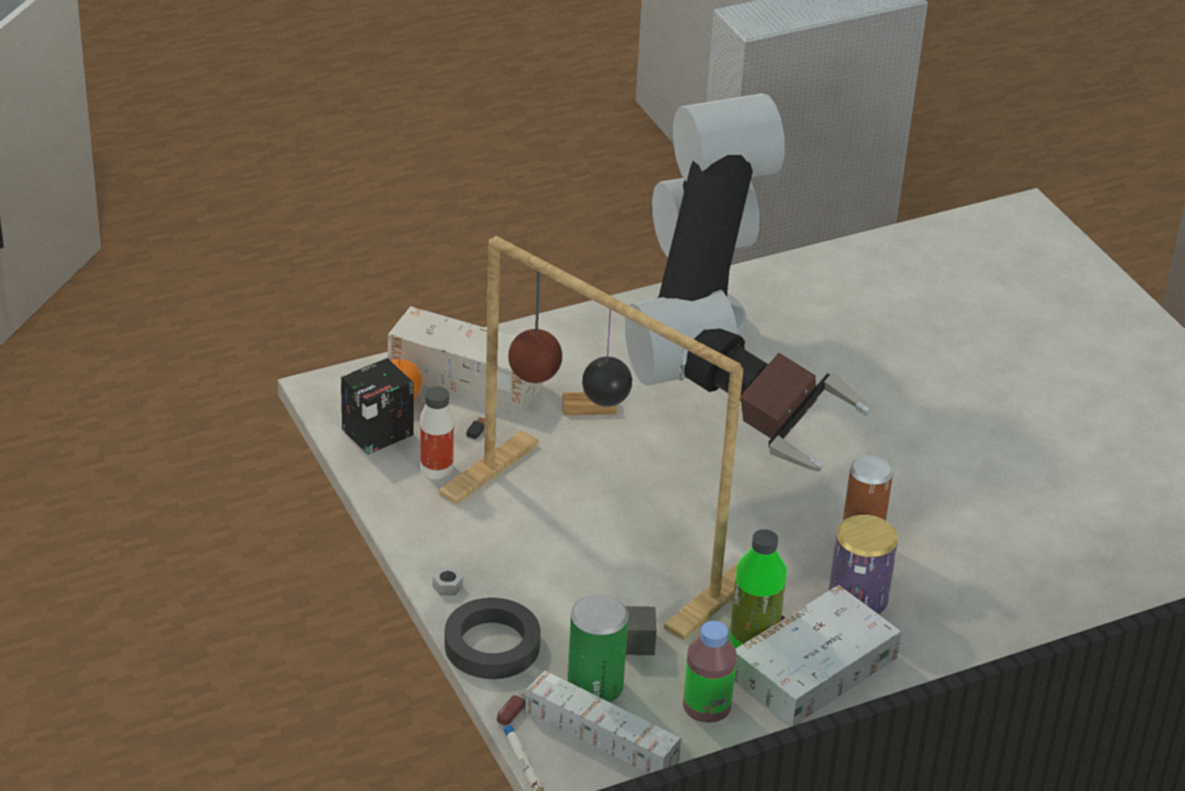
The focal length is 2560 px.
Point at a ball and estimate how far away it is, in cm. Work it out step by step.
Location: (535, 356)
Edge pixels: (508, 356), (562, 356)
Span in pixels = 562 - 508 = 54 px
Actual span ≈ 6.5 cm
Distance from the camera = focal length × actual span / span in pixels = 2560 × 6.5 / 54 = 308.1 cm
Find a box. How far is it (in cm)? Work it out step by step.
Location: (377, 406)
Edge pixels: (362, 367), (393, 443)
Span in pixels = √((393 - 362)² + (443 - 367)²) = 82 px
Actual span ≈ 10.7 cm
Distance from the camera = focal length × actual span / span in pixels = 2560 × 10.7 / 82 = 334.0 cm
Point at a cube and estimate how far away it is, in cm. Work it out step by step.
Location: (642, 631)
Edge pixels: (640, 607), (640, 654)
Span in pixels = 654 - 607 = 47 px
Actual span ≈ 5.6 cm
Distance from the camera = focal length × actual span / span in pixels = 2560 × 5.6 / 47 = 305.0 cm
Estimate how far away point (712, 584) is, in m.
3.10
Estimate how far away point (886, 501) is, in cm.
314.2
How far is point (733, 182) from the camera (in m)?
3.23
